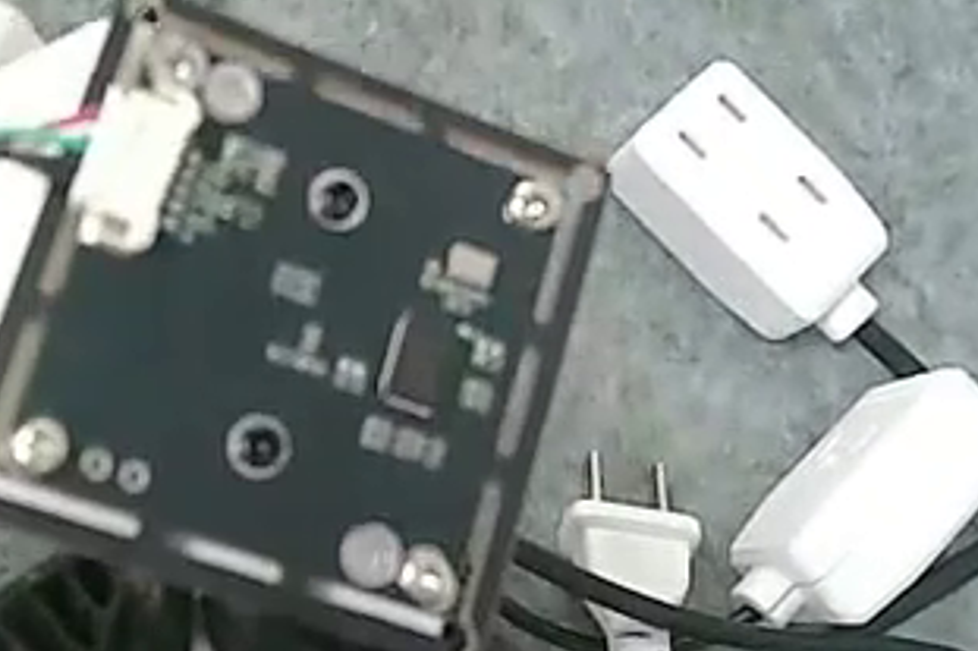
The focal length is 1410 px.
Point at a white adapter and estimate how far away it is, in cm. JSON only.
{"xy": [838, 542], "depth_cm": 24.1}
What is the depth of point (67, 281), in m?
0.093
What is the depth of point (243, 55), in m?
0.095
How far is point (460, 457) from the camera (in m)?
0.097
